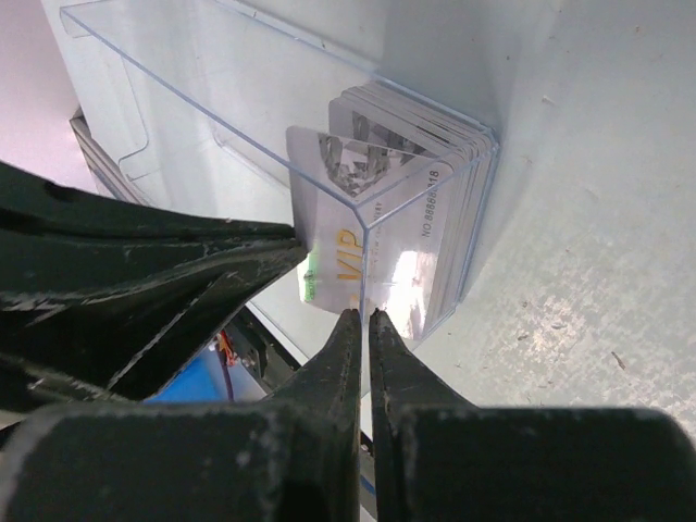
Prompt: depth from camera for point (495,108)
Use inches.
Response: 5.7 in

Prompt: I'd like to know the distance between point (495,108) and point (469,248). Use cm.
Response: 5.4 cm

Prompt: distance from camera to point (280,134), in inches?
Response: 9.7 in

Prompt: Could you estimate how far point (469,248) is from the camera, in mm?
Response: 176 mm

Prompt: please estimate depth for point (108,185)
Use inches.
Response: 24.0 in

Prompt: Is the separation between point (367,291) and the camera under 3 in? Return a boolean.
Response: false

